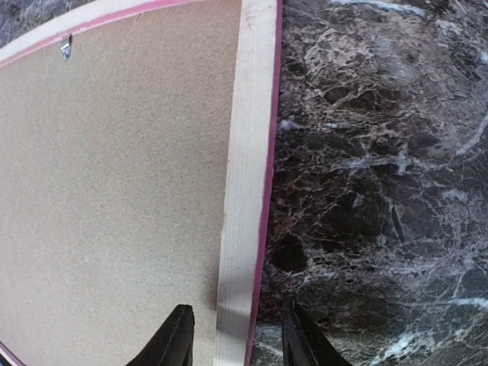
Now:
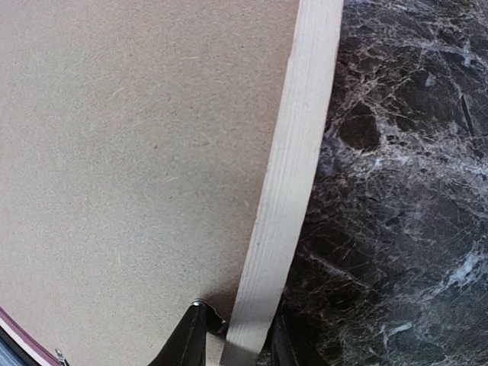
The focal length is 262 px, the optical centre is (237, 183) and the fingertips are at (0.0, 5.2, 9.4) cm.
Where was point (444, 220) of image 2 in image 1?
[373, 314]
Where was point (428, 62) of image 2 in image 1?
[356, 183]
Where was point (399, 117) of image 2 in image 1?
[325, 241]
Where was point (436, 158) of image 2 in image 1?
[362, 269]
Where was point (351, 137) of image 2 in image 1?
[282, 263]
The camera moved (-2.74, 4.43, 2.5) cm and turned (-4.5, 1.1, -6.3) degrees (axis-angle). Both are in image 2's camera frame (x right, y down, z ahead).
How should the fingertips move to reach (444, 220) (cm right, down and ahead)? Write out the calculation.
Same point in image 1: (373, 314)
Lens distortion: too large to triangulate
Estimated depth ~ 8.0 cm
Right of the camera ~ 8.2 cm
Down from the camera ~ 1.5 cm
Offset = (right, down, depth) - fingertips = (8.2, 1.5, 8.0) - (0.0, 5.2, 9.4) = (8.2, -3.7, -1.4) cm
If I closed now, would that point be between the fingertips? no
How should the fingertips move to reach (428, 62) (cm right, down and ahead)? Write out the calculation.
Same point in image 1: (356, 183)
Lens distortion: too large to triangulate
Estimated depth ~ 7.6 cm
Right of the camera ~ 7.5 cm
Down from the camera ~ -4.7 cm
Offset = (right, down, depth) - fingertips = (7.5, -4.7, 7.6) - (0.0, 5.2, 9.4) = (7.5, -9.9, -1.8) cm
If I closed now, would that point be between the fingertips? no
